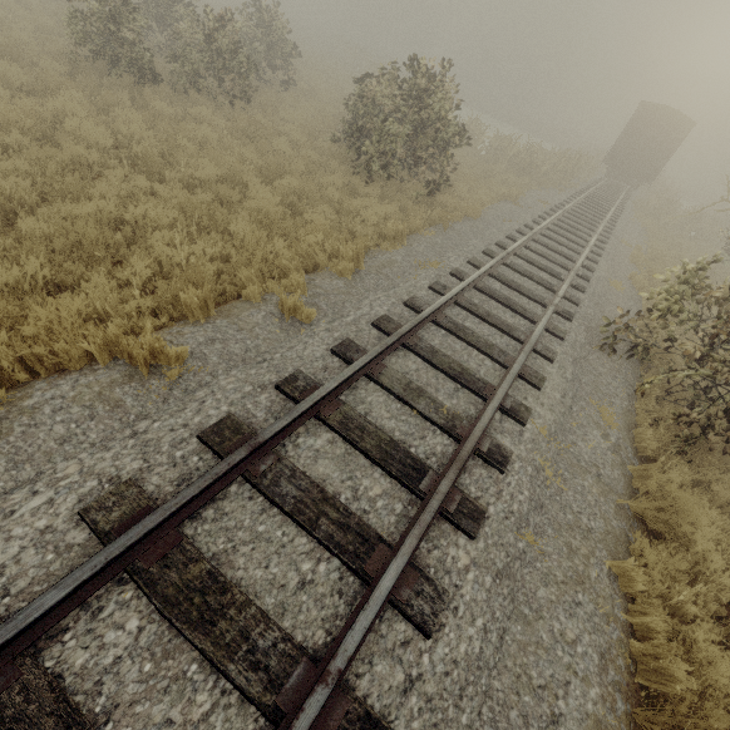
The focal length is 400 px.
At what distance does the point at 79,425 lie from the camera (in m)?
3.53

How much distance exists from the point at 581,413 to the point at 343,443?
13.3 ft

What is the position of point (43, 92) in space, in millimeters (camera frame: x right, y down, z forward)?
(-7549, -6415, 9552)

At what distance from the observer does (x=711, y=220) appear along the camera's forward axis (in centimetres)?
2410

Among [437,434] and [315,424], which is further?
[437,434]

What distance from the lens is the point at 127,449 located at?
3377mm

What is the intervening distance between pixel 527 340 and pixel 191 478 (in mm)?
5599

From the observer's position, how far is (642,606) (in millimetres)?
4068

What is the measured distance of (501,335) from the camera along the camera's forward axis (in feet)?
22.3

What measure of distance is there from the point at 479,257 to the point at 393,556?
24.9ft

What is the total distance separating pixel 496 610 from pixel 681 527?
3.00 meters

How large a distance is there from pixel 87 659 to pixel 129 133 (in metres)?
10.2

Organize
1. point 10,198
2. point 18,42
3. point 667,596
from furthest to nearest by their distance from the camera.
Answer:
point 18,42, point 10,198, point 667,596

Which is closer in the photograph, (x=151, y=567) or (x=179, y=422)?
(x=151, y=567)

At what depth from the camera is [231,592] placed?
9.08 feet

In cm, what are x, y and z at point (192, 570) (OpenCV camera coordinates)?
(-119, 142, 280)

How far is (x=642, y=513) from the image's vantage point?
17.3 feet

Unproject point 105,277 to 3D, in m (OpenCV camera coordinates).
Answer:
(-3.47, -1.17, 5.45)

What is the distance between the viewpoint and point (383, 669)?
275 centimetres

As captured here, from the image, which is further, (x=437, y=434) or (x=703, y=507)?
(x=703, y=507)

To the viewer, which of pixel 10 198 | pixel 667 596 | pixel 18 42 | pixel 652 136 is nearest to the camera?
pixel 667 596

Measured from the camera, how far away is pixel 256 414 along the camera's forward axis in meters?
4.01
